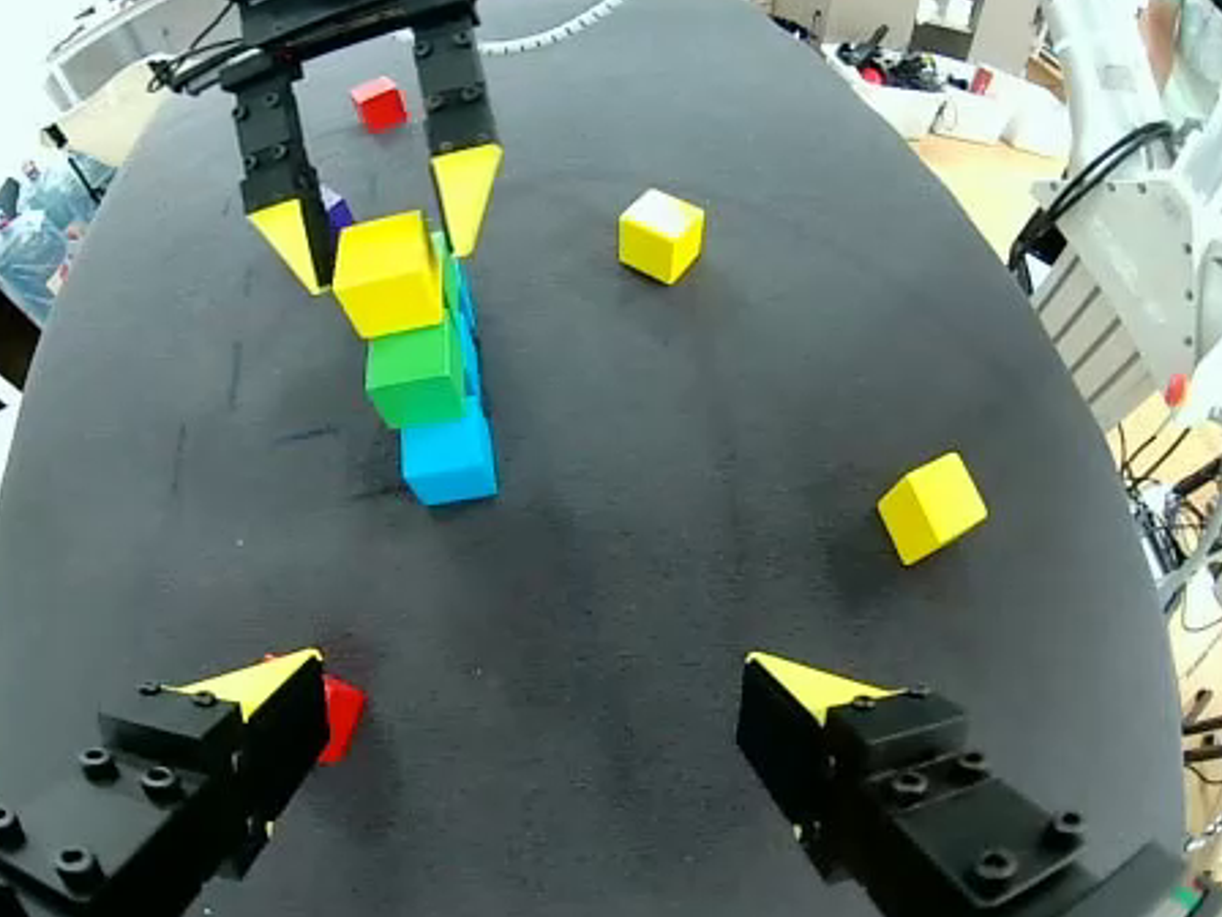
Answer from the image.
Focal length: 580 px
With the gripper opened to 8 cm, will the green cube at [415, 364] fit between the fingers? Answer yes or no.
yes

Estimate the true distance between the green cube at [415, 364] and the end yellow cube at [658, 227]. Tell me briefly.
Looks like 13.3 cm.

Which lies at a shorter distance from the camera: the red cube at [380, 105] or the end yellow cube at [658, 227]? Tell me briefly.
Closer: the end yellow cube

